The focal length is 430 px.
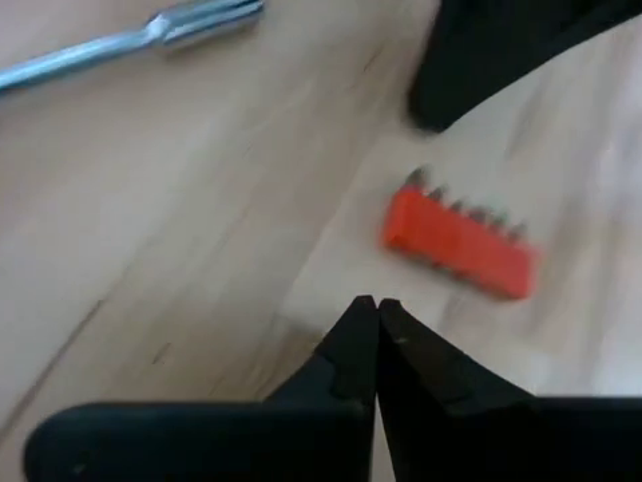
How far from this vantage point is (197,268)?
0.352 ft

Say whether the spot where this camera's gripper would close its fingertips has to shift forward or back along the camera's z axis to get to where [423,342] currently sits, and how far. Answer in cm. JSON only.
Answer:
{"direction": "back", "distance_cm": 3.2}

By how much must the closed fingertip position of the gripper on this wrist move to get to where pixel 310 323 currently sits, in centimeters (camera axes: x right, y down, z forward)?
(-1.7, 0.1, 0.4)

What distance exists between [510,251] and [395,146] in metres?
0.048

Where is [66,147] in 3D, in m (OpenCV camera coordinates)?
(-0.060, -0.022, 0.104)

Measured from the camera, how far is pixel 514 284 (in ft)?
0.424

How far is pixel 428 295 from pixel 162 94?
0.300ft

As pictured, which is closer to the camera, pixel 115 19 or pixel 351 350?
pixel 351 350

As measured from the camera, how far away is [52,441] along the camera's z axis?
36 mm

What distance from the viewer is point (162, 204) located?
0.108m

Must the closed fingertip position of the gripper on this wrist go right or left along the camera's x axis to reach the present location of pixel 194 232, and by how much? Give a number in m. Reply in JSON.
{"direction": "left", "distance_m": 0.046}

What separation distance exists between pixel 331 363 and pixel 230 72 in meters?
0.089

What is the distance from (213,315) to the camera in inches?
4.17

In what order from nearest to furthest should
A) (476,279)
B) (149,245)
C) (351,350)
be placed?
(351,350)
(149,245)
(476,279)

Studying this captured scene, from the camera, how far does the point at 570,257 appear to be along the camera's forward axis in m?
0.147

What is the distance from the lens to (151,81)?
0.376 feet

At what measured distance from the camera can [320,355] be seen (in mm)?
72

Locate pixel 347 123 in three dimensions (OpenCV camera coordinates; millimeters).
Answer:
(8, -35, 131)

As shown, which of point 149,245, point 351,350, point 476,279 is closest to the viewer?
point 351,350

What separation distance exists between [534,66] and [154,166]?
0.109 meters

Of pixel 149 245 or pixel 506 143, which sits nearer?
pixel 149 245

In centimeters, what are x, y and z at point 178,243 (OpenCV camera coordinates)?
(-3.5, 0.1, 10.7)

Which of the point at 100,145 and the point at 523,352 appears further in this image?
the point at 523,352

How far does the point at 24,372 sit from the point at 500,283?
12.2cm

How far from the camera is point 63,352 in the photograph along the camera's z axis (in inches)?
3.71

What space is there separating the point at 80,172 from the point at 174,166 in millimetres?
21

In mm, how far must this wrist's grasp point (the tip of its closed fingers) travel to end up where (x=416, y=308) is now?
20
